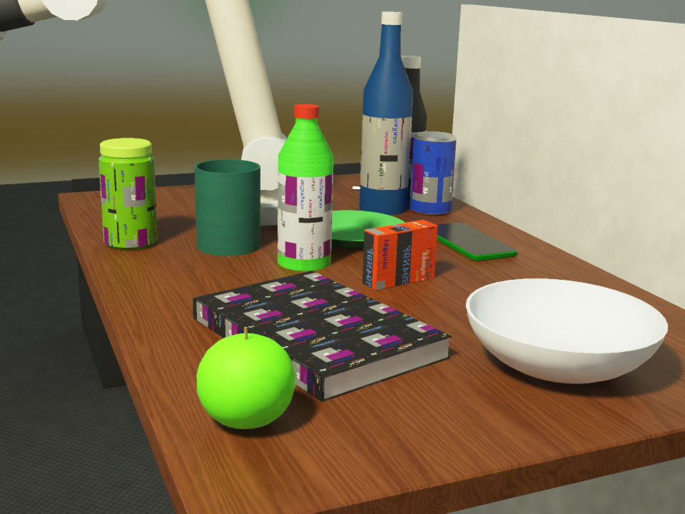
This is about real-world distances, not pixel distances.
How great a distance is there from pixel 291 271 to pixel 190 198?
0.391 meters

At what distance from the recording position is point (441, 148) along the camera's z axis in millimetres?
1301

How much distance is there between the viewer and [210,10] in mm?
1182

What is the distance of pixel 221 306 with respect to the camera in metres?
0.894

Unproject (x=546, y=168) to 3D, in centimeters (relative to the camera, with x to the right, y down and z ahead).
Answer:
(33.2, -14.4, 140.0)

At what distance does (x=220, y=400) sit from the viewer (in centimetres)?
67.2

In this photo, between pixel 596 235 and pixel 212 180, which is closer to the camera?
pixel 212 180

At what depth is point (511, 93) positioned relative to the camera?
4.831 feet

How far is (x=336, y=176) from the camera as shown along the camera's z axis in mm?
1575

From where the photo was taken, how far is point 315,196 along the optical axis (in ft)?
3.450

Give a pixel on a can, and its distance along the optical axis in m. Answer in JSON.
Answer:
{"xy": [432, 173], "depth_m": 1.312}

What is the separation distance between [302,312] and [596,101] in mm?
635

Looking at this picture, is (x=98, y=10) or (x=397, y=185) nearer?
(x=98, y=10)

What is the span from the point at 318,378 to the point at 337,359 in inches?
1.44

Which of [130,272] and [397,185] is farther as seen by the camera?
[397,185]

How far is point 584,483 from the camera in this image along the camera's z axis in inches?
54.70

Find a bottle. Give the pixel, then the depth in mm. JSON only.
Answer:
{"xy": [387, 126], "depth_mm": 1293}

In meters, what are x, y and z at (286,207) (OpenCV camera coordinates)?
(-0.069, -0.061, 1.061)

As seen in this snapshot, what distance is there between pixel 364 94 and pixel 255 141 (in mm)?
197
